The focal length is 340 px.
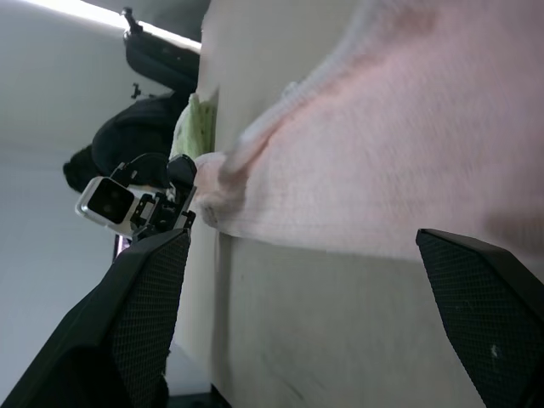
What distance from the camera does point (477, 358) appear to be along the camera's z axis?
74 mm

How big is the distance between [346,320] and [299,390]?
7.4cm

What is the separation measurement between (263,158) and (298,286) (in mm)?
116

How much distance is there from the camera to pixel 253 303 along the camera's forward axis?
30.5cm

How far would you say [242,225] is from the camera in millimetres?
336

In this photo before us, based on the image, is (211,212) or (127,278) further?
(211,212)

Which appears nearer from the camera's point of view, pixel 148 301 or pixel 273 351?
pixel 148 301

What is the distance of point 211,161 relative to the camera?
0.390m

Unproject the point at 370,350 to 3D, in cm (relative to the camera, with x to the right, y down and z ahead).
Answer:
(5.2, 7.4, 17.0)

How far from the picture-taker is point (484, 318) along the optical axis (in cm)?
7.2

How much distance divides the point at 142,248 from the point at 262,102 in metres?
0.286

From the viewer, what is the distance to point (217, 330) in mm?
397

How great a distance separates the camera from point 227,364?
1.157ft

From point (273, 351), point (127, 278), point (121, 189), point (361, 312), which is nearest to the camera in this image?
point (127, 278)

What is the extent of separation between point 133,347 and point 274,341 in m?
0.215

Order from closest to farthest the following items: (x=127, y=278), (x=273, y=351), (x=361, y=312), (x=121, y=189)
(x=127, y=278), (x=361, y=312), (x=273, y=351), (x=121, y=189)

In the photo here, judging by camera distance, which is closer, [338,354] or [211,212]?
[338,354]

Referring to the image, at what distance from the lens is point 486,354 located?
0.071m

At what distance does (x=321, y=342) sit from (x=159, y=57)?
876mm

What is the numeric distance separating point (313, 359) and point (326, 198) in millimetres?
104

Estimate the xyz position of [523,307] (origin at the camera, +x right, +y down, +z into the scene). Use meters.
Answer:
(0.047, 0.019, 0.061)

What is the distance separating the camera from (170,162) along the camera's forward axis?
1.133ft

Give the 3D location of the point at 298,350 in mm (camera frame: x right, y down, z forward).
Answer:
(21, 101, 231)
